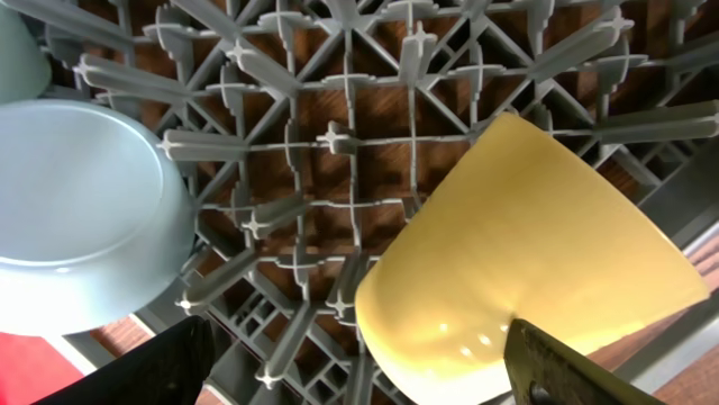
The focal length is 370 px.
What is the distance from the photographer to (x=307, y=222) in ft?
0.837

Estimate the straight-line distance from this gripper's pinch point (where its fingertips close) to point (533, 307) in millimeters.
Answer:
53

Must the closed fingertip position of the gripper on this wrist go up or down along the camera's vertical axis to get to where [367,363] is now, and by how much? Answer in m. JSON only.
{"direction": "down", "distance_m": 0.080}

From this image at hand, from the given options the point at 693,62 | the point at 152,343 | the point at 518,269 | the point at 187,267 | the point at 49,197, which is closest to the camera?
the point at 152,343

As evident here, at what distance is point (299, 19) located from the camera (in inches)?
8.79

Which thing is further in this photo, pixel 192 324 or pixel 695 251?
pixel 695 251

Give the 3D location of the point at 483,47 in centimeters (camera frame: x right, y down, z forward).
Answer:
(7.8, -9.4, 22.2)

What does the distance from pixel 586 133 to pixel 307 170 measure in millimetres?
175

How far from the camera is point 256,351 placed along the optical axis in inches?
10.51

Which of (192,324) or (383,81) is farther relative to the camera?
(383,81)

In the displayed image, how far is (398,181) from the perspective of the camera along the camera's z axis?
0.244m

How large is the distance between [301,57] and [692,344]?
9.55 inches

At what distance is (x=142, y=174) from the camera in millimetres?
179

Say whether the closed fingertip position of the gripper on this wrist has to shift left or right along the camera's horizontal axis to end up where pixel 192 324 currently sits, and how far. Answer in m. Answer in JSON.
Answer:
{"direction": "left", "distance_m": 0.038}

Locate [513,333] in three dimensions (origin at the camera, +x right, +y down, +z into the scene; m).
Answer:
(0.039, 0.033, 0.091)

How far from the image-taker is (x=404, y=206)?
23.8 centimetres

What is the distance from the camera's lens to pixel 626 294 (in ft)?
0.332

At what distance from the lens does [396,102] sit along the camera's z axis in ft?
0.772

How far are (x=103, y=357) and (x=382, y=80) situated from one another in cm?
29.2

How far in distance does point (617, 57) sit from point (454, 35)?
0.302ft

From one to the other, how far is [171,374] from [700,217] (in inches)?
8.82

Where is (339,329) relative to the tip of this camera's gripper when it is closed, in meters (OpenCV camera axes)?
(-0.011, 0.057, 0.166)

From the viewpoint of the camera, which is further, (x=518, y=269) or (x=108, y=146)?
(x=108, y=146)

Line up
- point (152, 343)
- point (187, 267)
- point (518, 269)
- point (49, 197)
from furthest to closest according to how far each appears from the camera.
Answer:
point (187, 267), point (49, 197), point (518, 269), point (152, 343)

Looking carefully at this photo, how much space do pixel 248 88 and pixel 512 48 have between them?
16.6cm

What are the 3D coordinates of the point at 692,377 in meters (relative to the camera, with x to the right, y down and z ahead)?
(0.224, 0.117, 0.241)

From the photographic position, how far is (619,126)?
201 millimetres
